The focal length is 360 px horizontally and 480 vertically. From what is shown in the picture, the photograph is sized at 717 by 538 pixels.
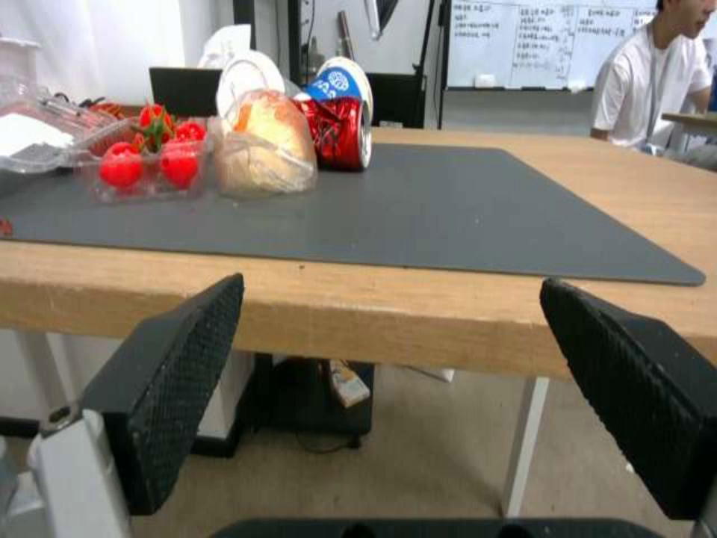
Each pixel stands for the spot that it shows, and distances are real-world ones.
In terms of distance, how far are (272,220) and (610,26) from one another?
108.18 inches

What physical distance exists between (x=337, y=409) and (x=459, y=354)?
1.018m

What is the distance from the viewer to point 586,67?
2277 millimetres

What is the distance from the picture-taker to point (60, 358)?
973 mm

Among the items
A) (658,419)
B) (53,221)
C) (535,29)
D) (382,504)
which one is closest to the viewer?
(658,419)

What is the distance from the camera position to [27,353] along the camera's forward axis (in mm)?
875

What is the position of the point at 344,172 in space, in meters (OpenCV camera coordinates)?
(-0.015, -0.073, 0.355)

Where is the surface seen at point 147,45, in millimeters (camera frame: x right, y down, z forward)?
(-419, -337, 711)

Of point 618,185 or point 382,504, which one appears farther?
point 382,504

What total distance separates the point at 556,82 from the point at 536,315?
264.8 cm

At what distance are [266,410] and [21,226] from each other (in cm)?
95.0

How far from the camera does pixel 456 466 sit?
3.465ft

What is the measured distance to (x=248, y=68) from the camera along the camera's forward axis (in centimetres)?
41.0

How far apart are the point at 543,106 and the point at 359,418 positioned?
2.325m

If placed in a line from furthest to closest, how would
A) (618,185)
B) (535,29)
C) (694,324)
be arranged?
(535,29) → (618,185) → (694,324)

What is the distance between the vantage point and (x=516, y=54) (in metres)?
2.285

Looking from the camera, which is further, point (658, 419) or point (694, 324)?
point (694, 324)

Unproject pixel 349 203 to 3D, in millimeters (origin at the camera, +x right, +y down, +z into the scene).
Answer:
(-8, -38, 266)

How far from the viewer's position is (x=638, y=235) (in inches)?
8.49

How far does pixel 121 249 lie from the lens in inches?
7.61

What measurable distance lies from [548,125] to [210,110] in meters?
2.608

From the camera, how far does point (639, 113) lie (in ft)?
5.083

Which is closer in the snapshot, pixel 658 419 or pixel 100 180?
pixel 658 419
